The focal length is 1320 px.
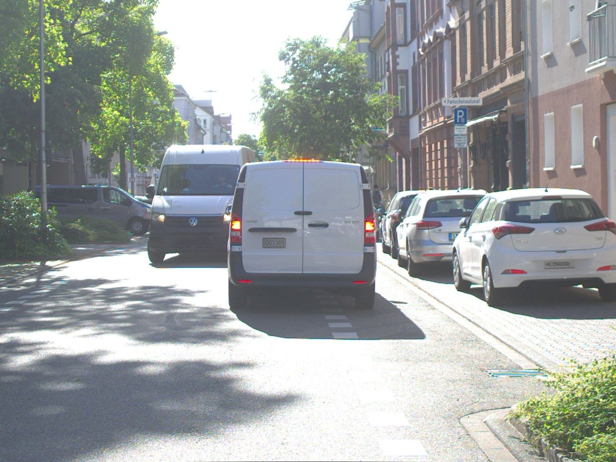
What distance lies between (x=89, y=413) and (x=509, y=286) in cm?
845

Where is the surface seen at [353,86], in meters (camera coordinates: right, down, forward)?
(1.87, -5.86, 54.02)

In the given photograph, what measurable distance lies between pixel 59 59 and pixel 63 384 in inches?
1004

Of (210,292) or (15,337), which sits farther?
(210,292)

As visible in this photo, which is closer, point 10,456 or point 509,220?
point 10,456

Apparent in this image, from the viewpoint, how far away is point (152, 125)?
231ft

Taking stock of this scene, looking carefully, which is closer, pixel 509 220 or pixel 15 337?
pixel 15 337

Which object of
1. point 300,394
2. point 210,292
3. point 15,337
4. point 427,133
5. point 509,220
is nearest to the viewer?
point 300,394

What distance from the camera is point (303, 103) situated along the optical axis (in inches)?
2128

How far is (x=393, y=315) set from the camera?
642 inches

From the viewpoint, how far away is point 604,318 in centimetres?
1530

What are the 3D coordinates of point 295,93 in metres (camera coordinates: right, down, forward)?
(-0.53, -5.60, 54.11)

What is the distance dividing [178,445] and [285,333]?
612 centimetres

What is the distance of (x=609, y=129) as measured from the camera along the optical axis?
91.5 ft

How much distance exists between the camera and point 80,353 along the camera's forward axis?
41.2 ft

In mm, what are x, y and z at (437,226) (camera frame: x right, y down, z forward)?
(2202, -72, 22434)

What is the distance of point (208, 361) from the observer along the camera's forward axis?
39.0 ft

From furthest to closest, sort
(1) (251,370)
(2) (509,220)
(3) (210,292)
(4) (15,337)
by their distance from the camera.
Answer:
(3) (210,292)
(2) (509,220)
(4) (15,337)
(1) (251,370)

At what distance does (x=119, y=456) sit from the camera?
777cm

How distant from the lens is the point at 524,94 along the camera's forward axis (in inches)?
1474

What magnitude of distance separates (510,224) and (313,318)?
2916 millimetres

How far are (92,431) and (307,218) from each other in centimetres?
773

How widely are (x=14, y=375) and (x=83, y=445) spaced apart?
3.39 m
